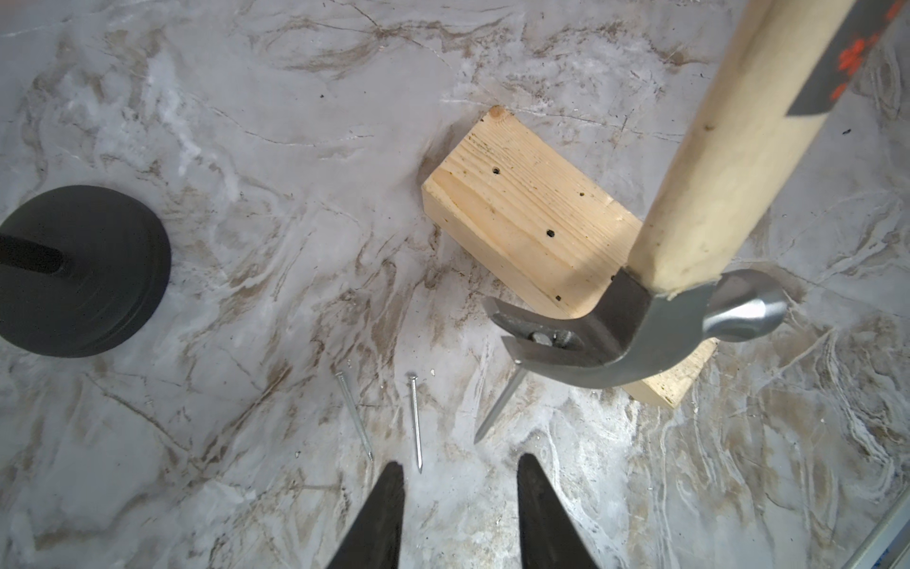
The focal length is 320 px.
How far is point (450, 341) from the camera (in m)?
0.227
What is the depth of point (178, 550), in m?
0.200
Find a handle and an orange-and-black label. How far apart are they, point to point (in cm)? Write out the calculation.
Handle: at (801, 44), depth: about 7.2 cm
Orange-and-black label: at (820, 86), depth: about 7.5 cm
Difference in the image plane: about 1.1 cm
Depth difference = 7.5 - 7.2 = 0.3 cm
Distance = sqrt(difference in the image plane^2 + depth difference^2) = sqrt(1.1^2 + 0.3^2) = 1.1 cm
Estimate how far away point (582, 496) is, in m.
0.212
